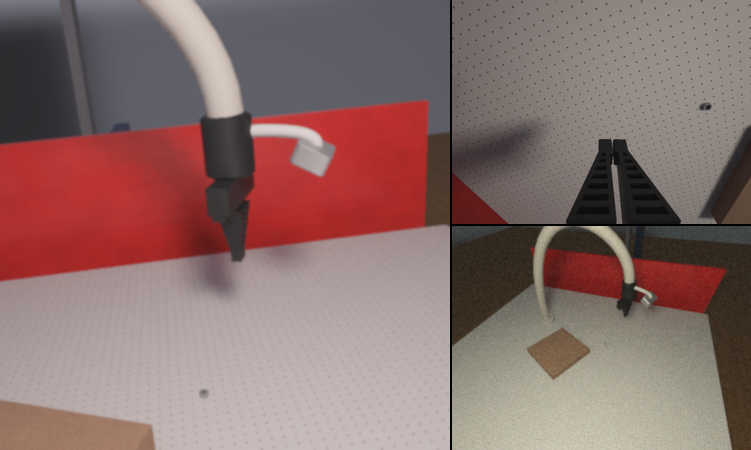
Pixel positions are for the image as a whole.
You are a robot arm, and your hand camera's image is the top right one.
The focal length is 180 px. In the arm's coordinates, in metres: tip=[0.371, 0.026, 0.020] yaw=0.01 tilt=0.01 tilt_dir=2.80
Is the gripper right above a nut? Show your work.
Nut: at (708, 107)
Where the gripper would land: (607, 96)
Offset right in the picture ≈ 0.135 m
Offset up in the picture ≈ -0.013 m
Picture right, in the arm's axes = (cos(yaw), sin(yaw)) = (cos(0.01), sin(0.01)) = (1.000, 0.010)
Picture up, in the arm's axes = (-sin(yaw), cos(yaw)) = (-0.010, 1.000)
Move = offset right × picture right + offset up × picture up = 0.135 × (1.000, 0.010) + (-0.013) × (-0.010, 1.000) = (0.135, -0.012) m
Target = tip + move = (0.371, 0.026) + (0.135, -0.012) = (0.506, 0.014) m
Distance to move = √(0.135² + (-0.012)²) = 0.136 m
Lined up (within 0.02 m)? 0.136 ≥ 0.02, so no
